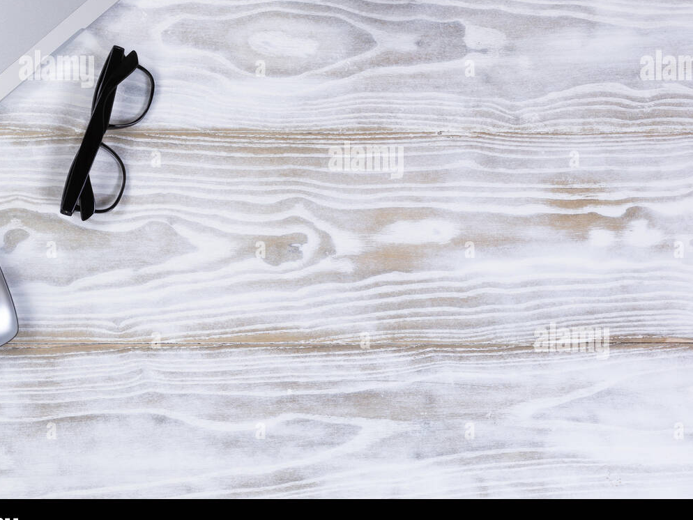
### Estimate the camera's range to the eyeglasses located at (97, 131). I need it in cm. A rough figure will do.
About 62 centimetres.

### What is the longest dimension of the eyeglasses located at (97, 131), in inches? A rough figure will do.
About 6 inches.

